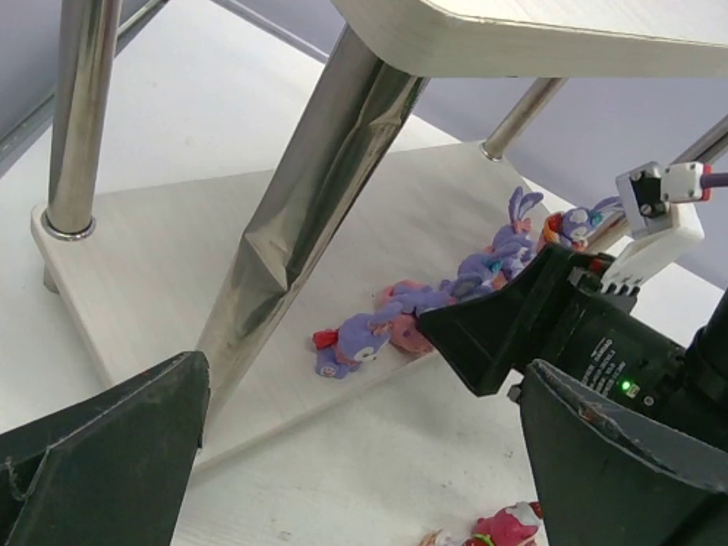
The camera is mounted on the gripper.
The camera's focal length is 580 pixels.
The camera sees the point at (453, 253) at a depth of 53 centimetres.
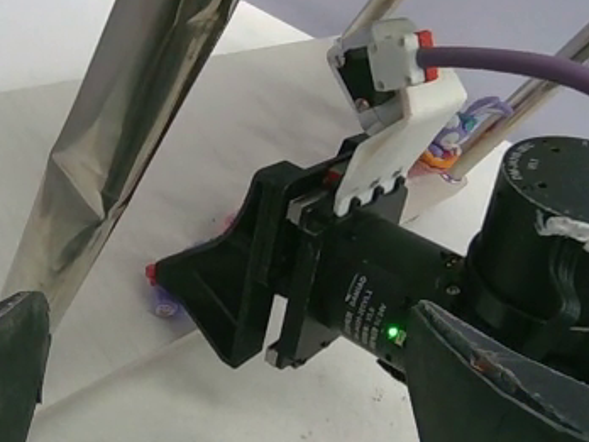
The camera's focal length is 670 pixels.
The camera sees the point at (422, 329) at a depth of 14 centimetres.
